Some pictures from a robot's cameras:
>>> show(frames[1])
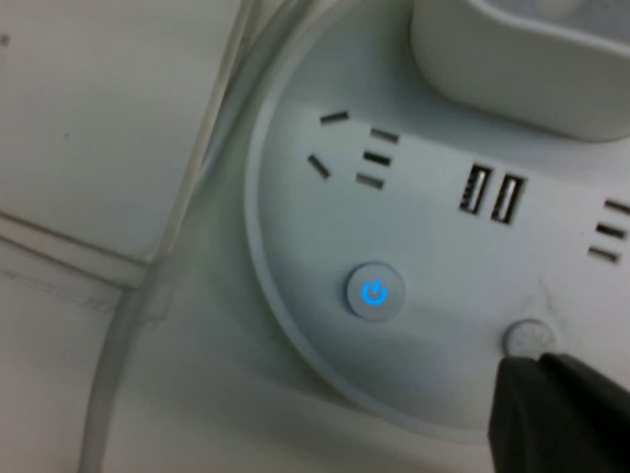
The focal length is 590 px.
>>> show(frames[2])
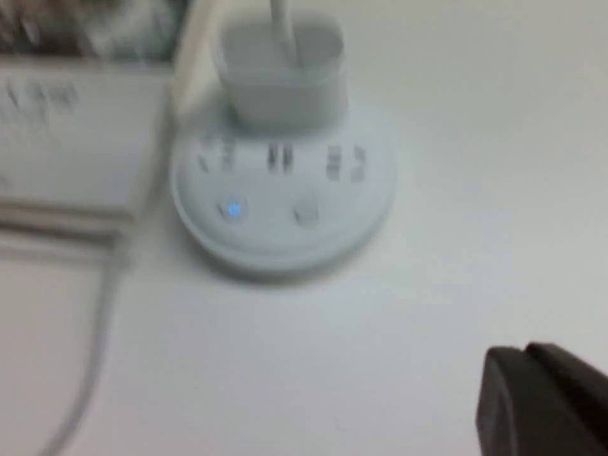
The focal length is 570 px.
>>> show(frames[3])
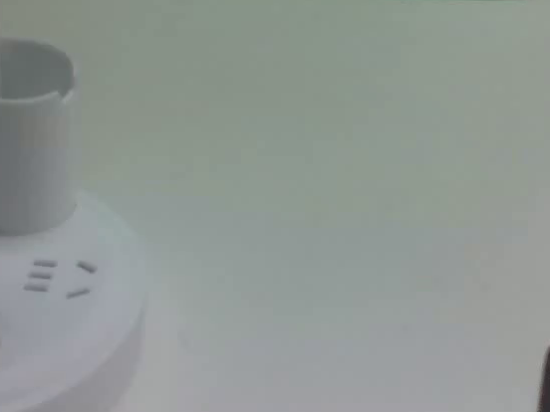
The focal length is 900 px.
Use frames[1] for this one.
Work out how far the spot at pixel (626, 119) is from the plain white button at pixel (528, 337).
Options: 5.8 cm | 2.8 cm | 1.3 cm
5.8 cm

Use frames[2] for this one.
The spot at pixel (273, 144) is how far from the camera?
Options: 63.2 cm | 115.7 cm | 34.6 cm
34.6 cm

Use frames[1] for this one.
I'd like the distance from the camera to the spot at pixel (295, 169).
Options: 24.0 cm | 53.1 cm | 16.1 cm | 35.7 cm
16.1 cm

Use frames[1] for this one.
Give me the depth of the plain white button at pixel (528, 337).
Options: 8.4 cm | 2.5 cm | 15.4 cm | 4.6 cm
15.4 cm

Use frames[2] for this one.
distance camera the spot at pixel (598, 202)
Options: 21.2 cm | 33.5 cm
33.5 cm

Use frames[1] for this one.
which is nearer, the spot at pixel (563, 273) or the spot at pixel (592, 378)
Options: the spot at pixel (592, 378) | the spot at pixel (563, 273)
the spot at pixel (592, 378)

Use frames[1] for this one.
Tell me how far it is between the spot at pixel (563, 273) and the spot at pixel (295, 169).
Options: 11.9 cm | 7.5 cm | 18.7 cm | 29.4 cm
7.5 cm

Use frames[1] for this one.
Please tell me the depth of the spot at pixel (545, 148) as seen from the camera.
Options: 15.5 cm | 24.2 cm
15.5 cm

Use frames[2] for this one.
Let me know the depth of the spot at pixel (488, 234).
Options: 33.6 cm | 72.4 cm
33.6 cm

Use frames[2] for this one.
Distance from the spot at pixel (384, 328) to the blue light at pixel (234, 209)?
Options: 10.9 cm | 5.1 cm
10.9 cm

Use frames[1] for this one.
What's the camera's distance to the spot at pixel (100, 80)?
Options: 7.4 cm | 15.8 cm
15.8 cm

